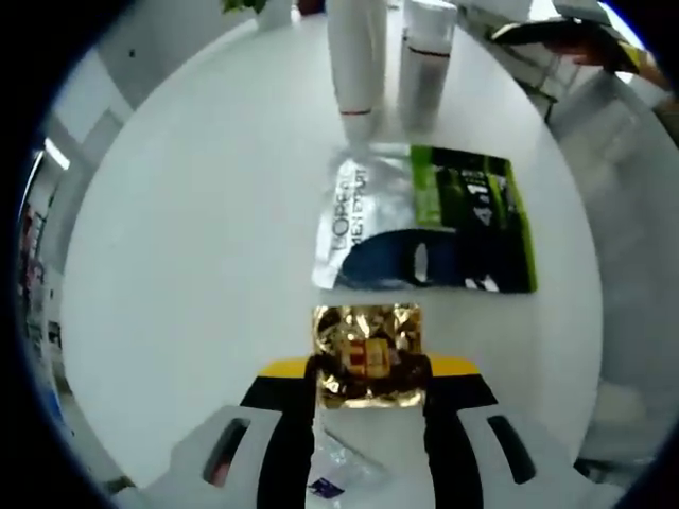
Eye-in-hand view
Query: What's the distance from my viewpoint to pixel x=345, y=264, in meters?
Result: The camera is 0.138 meters from pixel x=345, y=264.
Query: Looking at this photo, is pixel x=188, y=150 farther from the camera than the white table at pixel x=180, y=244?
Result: Yep.
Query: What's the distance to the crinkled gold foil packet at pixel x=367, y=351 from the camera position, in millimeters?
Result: Roughly 123 millimeters from the viewpoint.
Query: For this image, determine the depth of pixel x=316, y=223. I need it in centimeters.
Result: It's 14.9 centimeters away.
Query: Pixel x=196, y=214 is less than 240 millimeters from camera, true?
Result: Yep.
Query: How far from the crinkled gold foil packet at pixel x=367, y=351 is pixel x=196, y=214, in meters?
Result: Around 0.181 meters.
